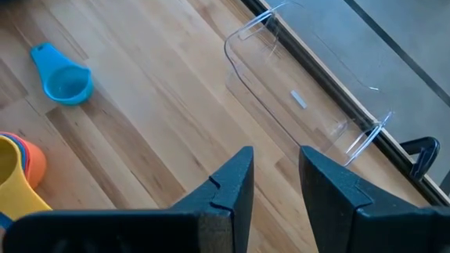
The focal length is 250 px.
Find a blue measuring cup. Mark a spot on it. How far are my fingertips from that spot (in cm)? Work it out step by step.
Where the fingertips would meet: at (279, 156), depth ~ 10.9 cm
Blue measuring cup: at (65, 77), depth ~ 39.2 cm
Ahead = object depth - fingertip depth = 39.2 - 10.9 = 28.3 cm
Right of the fingertips ~ -30.7 cm
Down from the fingertips ~ -7.4 cm
Total distance = sqrt(ahead**2 + right**2 + down**2) = sqrt(28.3**2 + (-30.7)**2 + (-7.4)**2) = 42.4 cm
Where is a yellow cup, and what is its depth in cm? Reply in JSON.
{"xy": [21, 202], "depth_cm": 29.3}
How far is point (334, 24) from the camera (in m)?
1.770
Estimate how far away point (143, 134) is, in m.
0.406
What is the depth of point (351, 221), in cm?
6.1
